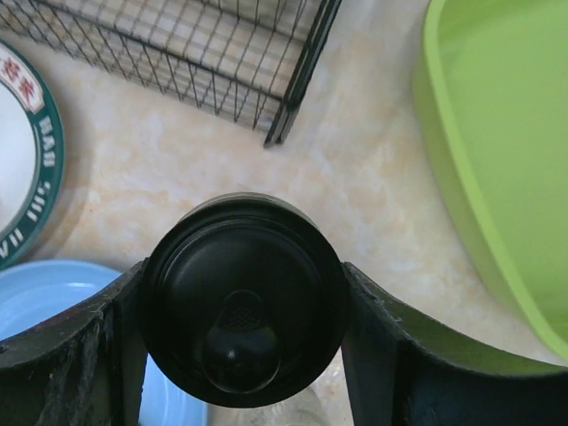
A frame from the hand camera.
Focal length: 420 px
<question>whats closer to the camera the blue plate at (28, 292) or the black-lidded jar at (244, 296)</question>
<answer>The black-lidded jar is closer to the camera.</answer>
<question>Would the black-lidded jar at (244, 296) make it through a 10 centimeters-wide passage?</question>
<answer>yes</answer>
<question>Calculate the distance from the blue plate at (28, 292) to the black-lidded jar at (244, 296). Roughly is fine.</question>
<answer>The distance is about 24 centimeters.</answer>
